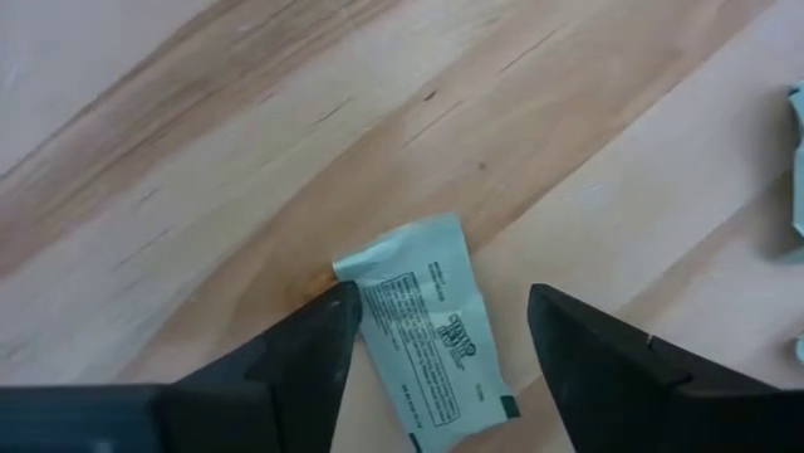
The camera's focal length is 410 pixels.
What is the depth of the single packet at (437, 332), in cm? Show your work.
Physical size ≈ 3.2 cm
Opposite edges: (372, 360), (486, 313)
Size in the image = √((486 - 372)² + (360 - 313)²) = 123 px
Distance = focal length × physical size / size in the image = 410 × 3.2 / 123 = 10.7 cm
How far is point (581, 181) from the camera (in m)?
0.100
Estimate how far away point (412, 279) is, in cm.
10.1
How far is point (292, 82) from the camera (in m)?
0.088
